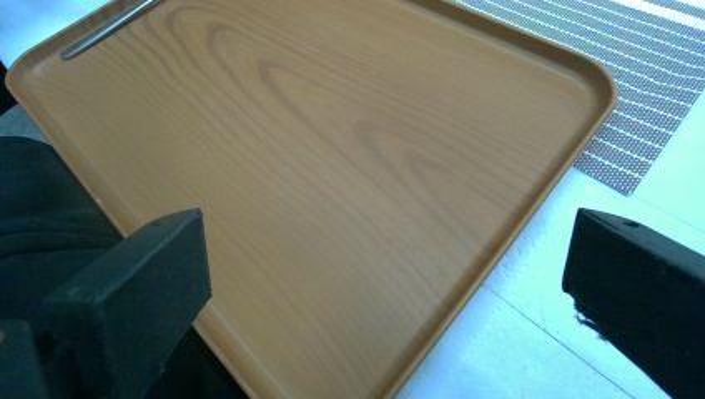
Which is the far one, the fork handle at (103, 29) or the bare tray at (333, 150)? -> It's the fork handle.
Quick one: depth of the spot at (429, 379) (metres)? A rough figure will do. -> Close to 0.16 metres.
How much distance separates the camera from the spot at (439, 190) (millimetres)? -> Somewhere near 200 millimetres.
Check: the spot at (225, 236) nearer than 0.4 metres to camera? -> Yes
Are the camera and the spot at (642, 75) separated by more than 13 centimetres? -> Yes
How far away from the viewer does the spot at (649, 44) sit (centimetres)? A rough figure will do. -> Roughly 24 centimetres from the viewpoint.
